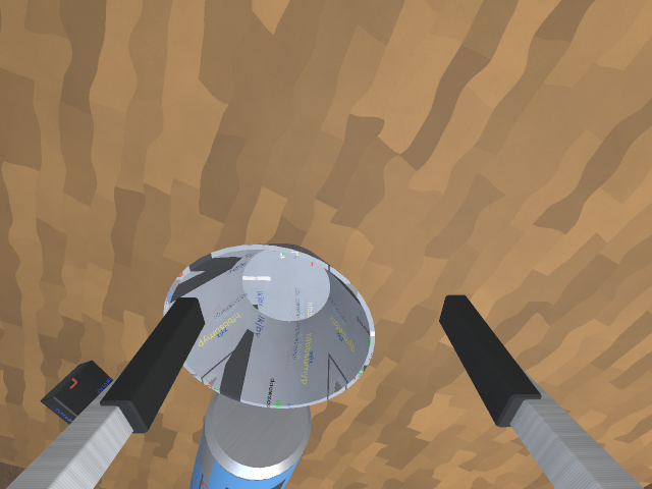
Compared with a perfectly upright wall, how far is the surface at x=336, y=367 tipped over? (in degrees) 23
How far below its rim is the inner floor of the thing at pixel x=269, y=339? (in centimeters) 5
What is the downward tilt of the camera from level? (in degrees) 65
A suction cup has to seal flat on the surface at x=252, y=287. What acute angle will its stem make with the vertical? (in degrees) 0
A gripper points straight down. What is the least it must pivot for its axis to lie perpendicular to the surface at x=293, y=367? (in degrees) 66
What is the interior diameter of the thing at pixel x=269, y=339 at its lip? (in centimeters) 10
